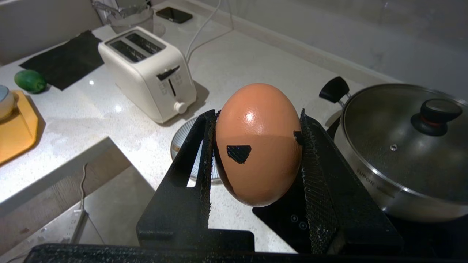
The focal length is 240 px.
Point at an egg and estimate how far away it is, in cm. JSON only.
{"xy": [259, 149], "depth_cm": 9.2}
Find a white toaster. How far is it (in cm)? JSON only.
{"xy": [145, 62], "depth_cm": 50.2}
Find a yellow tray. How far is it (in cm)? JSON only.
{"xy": [18, 126], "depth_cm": 62.9}
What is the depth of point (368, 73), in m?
0.63
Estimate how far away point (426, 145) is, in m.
0.35
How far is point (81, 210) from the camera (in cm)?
131.2
